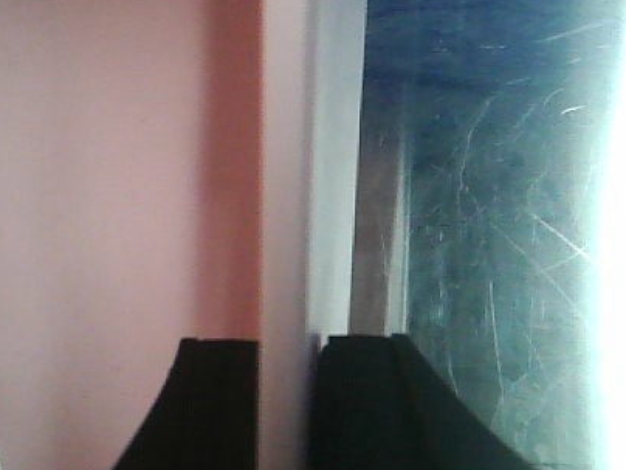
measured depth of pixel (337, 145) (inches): 5
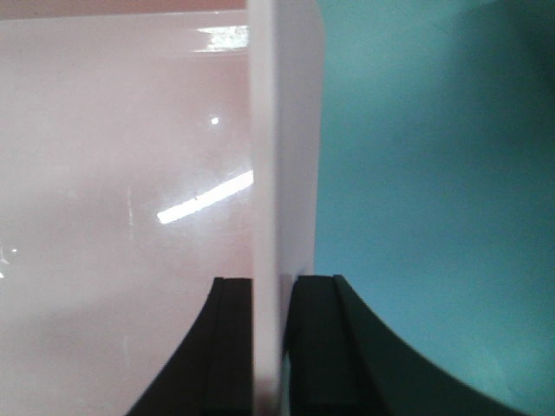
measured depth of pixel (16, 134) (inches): 8
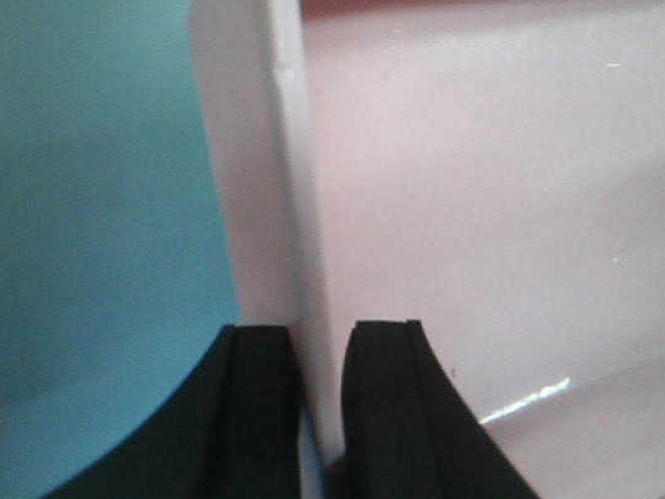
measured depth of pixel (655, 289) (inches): 10
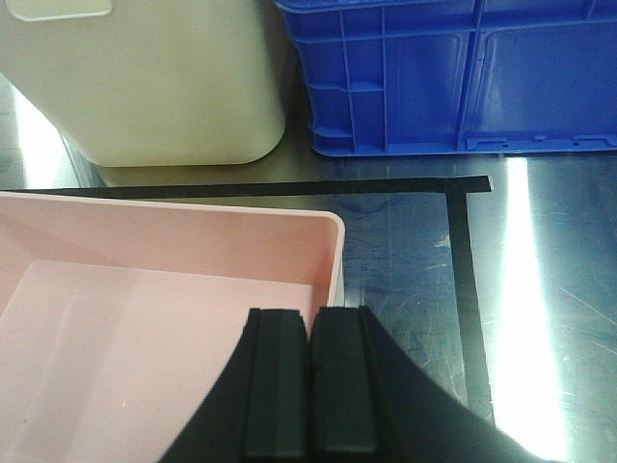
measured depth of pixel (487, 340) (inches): 14
